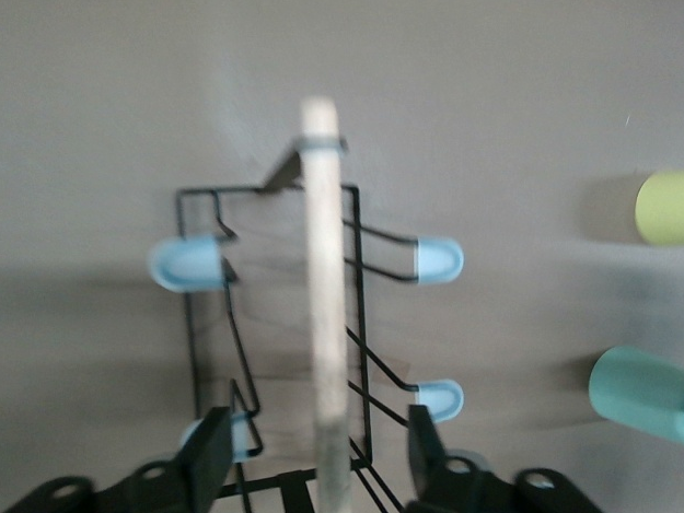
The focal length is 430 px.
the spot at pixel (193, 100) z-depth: 30.7cm
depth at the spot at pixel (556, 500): 9.4cm
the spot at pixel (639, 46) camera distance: 41.2cm
